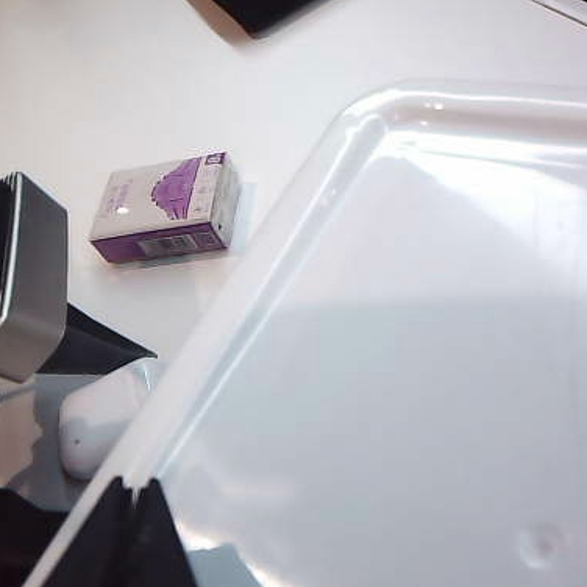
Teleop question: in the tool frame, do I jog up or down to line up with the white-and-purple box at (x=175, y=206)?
down

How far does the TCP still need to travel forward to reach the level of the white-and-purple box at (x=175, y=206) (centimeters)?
~26.7 centimeters

